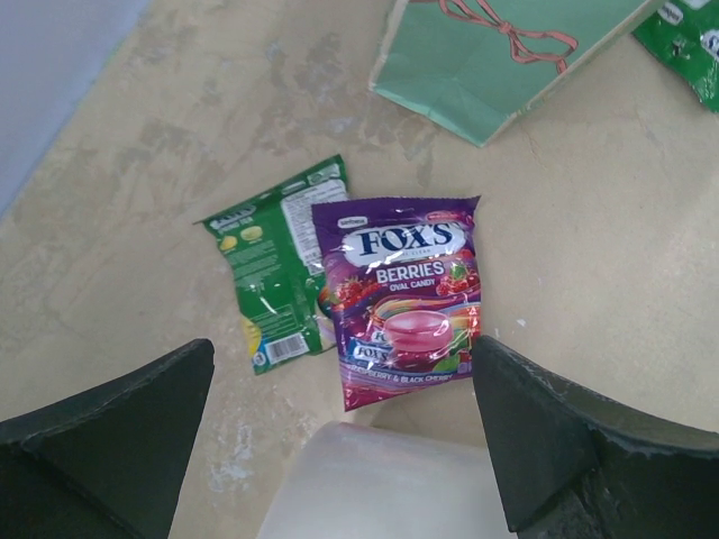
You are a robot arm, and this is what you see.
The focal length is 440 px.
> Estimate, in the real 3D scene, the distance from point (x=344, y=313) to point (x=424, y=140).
roughly 0.169 m
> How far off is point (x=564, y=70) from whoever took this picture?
Somewhere near 0.260 m.
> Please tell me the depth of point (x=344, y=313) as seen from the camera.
Maybe 0.345 m.
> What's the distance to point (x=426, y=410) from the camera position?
0.372 m or so.
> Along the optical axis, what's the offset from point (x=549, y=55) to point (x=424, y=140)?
By about 0.133 m.
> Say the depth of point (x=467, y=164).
0.380 m or so.
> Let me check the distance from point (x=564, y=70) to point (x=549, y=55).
roughly 0.014 m
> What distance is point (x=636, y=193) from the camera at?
I'd say 0.359 m.
